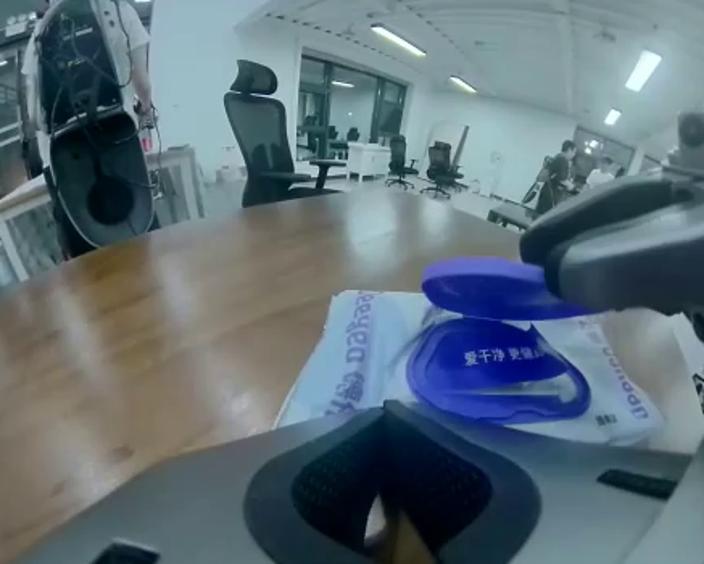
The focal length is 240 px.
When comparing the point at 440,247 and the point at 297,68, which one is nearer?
the point at 440,247

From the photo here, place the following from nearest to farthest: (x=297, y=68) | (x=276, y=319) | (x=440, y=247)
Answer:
(x=276, y=319), (x=440, y=247), (x=297, y=68)

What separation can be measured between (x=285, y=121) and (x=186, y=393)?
163.4cm

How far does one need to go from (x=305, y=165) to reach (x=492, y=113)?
4435 mm

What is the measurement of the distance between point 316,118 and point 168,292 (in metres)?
5.071

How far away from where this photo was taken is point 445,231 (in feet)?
1.103

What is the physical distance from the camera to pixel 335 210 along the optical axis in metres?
0.365

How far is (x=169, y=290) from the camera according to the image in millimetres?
180

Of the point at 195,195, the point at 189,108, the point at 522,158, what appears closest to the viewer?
the point at 195,195

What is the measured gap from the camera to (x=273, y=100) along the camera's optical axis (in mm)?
1216

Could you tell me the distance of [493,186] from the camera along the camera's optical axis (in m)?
5.136

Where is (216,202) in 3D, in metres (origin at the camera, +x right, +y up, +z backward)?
(-1.605, 0.936, -2.640)

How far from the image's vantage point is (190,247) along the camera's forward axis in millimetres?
242

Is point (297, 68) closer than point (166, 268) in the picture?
No

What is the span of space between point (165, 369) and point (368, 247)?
0.713 feet

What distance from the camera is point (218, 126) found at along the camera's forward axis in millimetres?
2919

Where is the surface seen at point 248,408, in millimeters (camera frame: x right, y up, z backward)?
(-56, -66, -116)

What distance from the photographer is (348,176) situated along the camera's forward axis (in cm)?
495.3

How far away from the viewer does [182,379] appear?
4.83 inches

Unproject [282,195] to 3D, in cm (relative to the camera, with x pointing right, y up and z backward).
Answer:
(-32.9, 40.4, -109.9)

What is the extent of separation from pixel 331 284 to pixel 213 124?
156.15 inches

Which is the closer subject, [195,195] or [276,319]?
[276,319]

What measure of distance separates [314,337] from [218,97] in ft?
13.389
